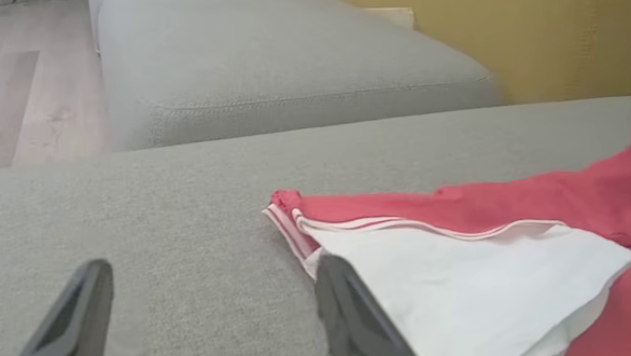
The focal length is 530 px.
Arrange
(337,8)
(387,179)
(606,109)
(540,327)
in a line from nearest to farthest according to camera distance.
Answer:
1. (540,327)
2. (387,179)
3. (606,109)
4. (337,8)

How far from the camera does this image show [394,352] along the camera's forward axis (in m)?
0.08

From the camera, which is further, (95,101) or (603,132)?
(95,101)

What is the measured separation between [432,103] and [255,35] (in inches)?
11.99

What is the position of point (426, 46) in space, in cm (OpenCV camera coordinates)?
(17.5, -21.1, 92.9)

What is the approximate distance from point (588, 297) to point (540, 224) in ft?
0.21

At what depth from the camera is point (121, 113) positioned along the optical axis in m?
0.79

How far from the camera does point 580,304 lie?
24.8 cm

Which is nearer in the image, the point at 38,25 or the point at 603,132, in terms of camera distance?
the point at 603,132

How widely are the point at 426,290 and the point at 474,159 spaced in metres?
0.20

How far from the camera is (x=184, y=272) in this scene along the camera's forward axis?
0.29 metres

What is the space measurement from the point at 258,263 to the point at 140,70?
586 millimetres

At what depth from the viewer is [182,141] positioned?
2.209ft

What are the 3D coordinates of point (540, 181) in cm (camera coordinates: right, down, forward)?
(13.8, 0.3, 36.1)

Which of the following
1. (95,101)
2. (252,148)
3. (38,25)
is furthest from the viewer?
(38,25)

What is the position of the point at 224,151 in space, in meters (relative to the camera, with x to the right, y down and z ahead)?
(-0.079, -0.023, 0.453)

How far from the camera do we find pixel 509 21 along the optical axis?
89.2 cm

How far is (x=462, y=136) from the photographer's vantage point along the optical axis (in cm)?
49.3

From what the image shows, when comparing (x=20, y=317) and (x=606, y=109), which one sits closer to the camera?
(x=20, y=317)

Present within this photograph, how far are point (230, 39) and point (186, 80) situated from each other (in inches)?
6.84

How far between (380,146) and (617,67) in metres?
0.52

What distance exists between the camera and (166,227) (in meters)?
0.33

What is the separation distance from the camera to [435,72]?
82.0 cm
